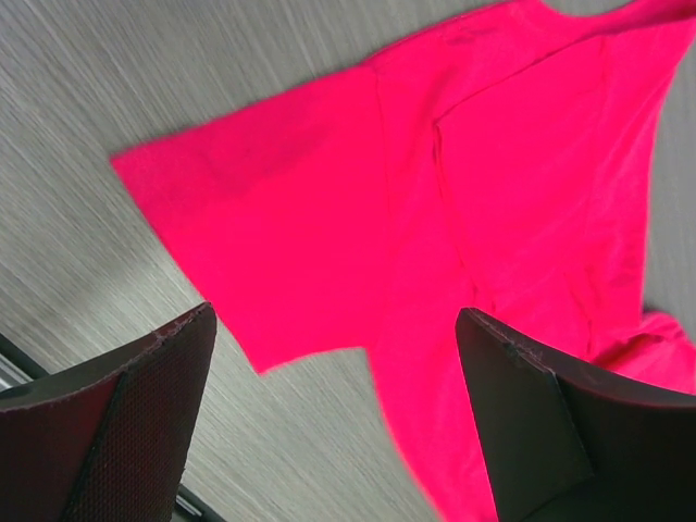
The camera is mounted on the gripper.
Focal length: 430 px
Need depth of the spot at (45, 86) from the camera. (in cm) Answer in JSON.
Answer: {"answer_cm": 23}
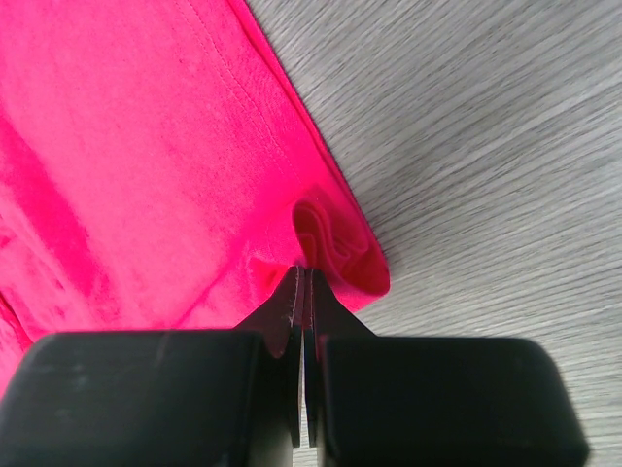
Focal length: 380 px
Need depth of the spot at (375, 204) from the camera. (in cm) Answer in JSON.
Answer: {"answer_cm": 15}
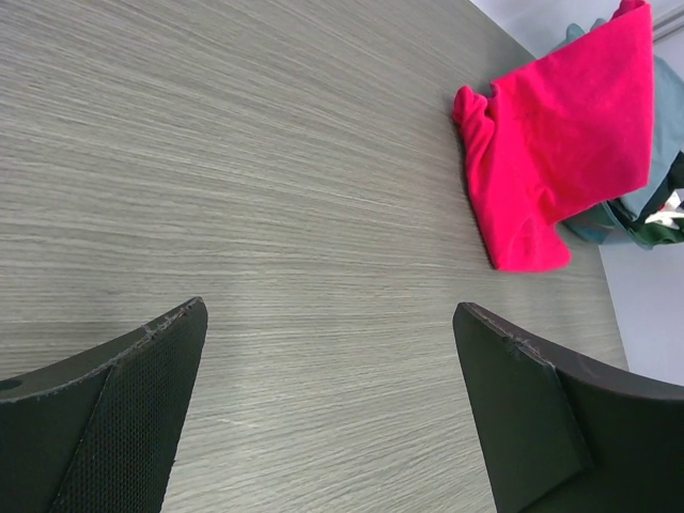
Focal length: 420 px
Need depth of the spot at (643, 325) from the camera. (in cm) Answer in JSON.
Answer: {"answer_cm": 69}
